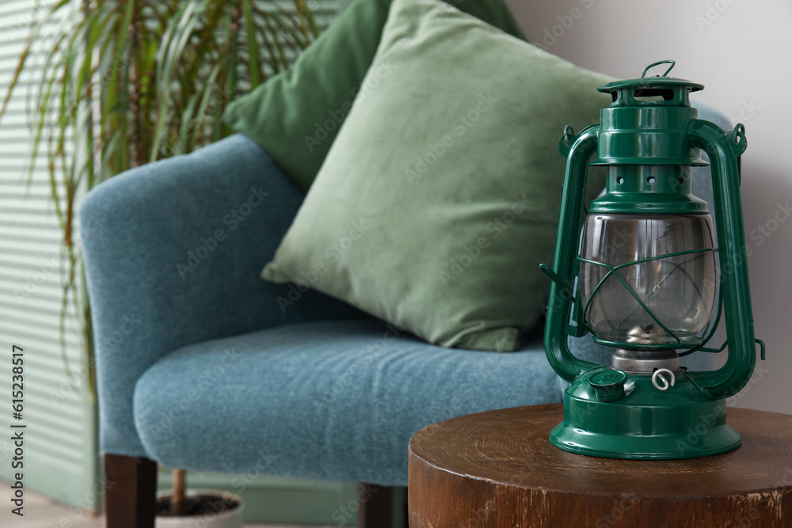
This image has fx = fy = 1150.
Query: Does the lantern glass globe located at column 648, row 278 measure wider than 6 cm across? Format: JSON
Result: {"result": true}
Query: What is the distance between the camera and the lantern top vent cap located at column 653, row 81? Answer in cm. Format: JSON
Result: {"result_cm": 81.3}
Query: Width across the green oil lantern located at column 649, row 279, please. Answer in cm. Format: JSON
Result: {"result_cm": 14.6}
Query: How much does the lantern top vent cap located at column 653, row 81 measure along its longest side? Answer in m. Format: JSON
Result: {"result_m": 0.075}
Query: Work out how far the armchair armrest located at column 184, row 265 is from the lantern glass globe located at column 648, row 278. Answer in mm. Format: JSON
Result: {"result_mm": 607}
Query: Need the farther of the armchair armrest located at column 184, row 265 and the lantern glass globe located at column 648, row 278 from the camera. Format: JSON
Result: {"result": "armchair armrest"}
